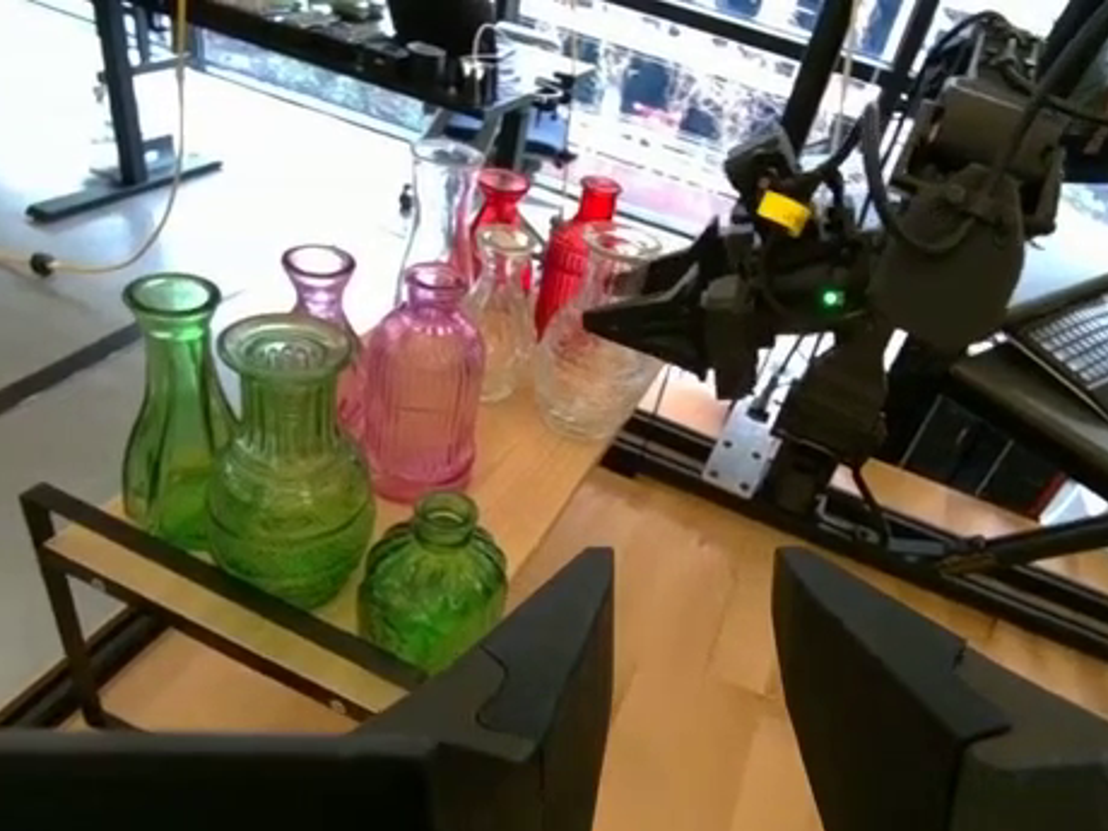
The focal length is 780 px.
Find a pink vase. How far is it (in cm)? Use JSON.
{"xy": [422, 345], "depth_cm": 38.7}
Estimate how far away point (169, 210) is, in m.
2.717
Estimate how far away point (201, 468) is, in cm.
35.6
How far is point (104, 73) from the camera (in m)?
2.567
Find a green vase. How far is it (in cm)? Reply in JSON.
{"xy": [432, 588], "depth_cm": 32.7}
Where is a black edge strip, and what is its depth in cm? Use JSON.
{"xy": [63, 369], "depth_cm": 195.3}
